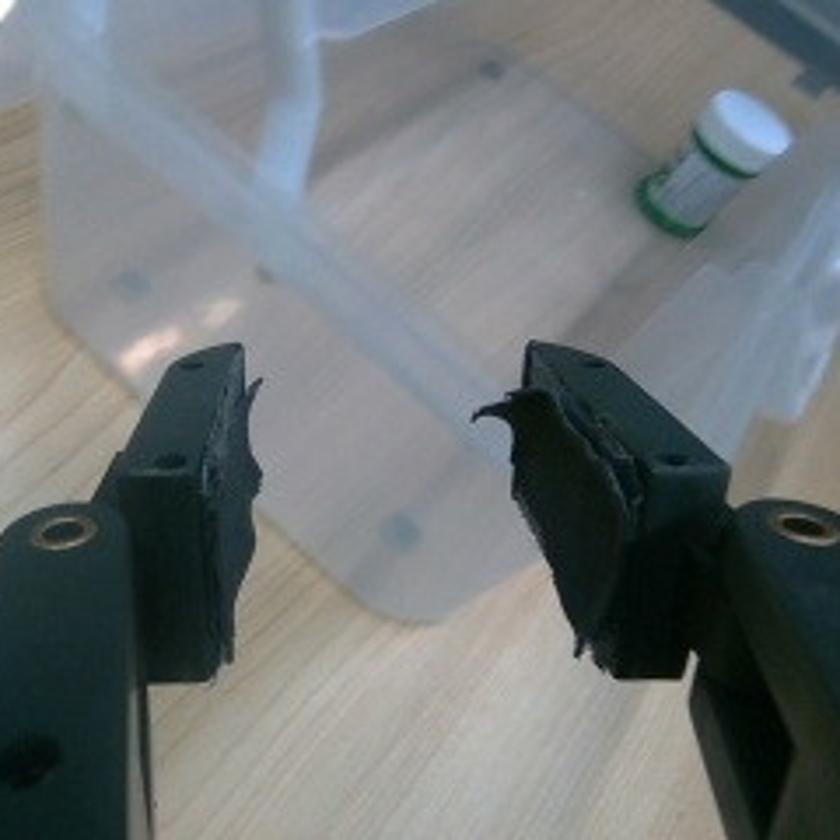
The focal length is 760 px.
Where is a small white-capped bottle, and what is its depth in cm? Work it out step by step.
Pixel: (740, 141)
Opposite edges: (686, 140), (738, 192)
Span in the image = sqrt((738 - 686)^2 + (192 - 140)^2) = 74 px
Real span: about 3.3 cm
Distance = focal length * real span / span in the image = 760 * 3.3 / 74 = 33.9 cm
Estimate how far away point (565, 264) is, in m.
0.332
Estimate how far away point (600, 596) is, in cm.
8.6
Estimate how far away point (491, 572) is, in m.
0.240
